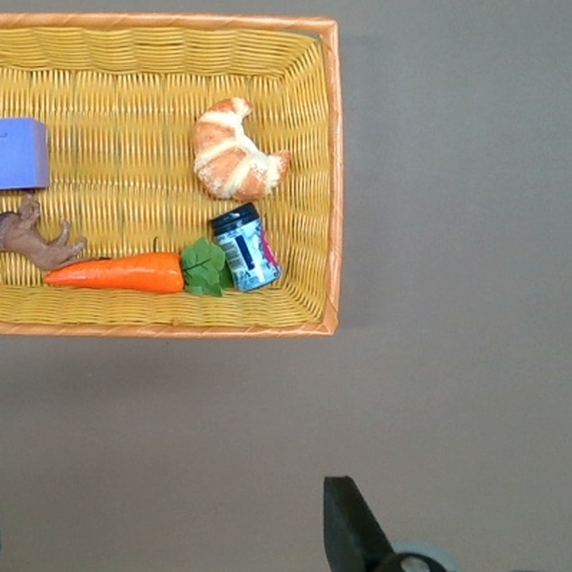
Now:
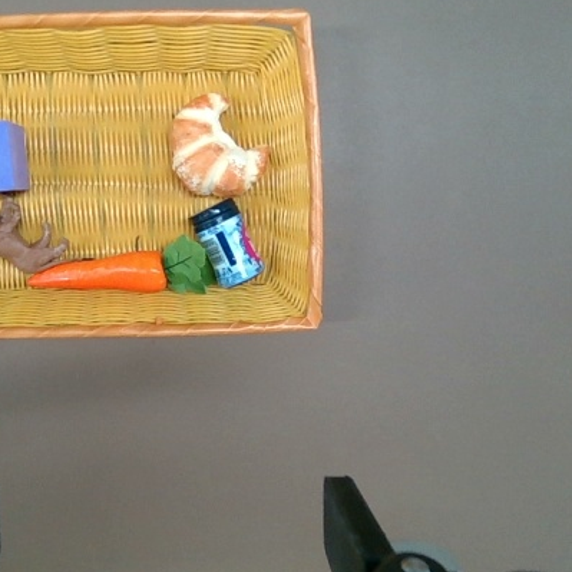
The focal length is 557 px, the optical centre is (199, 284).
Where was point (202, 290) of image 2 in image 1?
[219, 293]
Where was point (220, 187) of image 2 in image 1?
[240, 191]
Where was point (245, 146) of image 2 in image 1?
[267, 151]
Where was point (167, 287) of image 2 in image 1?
[183, 289]
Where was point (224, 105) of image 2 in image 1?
[247, 109]
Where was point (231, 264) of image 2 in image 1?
[249, 268]
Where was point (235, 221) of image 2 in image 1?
[255, 225]
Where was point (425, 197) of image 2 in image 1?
[442, 207]
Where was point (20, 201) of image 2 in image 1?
[40, 198]
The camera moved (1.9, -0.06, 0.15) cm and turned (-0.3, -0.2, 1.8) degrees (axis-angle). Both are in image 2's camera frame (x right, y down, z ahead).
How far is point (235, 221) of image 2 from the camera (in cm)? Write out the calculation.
Same point in image 1: (255, 225)
Lens distortion: small
Without the rotation = (255, 225) rotated by (0.3, 0.2, -1.8) degrees = (255, 220)
Parallax in x = 255 - 235 = 20 px
Pixels from centre = 255 - 199 = 56 px
Depth = (focal length · move right - pixels from centre · move ahead) / parallax = (557 · 1.9 - 56 · 0.15) / 20 = (1058.3 - 8.4) / 20 = 1049.9 / 20 = 52.5 cm
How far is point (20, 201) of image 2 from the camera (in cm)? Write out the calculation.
Same point in image 1: (40, 198)
Lens distortion: small
Without the rotation = (40, 198) rotated by (0.3, 0.2, -1.8) degrees = (39, 200)
Parallax in x = 39 - 20 = 19 px
Pixels from centre = 39 - 199 = -160 px
Depth = (focal length · move right - pixels from centre · move ahead) / parallax = (557 · 1.9 - (-160) · 0.15) / 19 = (1058.3 - (-24)) / 19 = 1082.3 / 19 = 57.0 cm
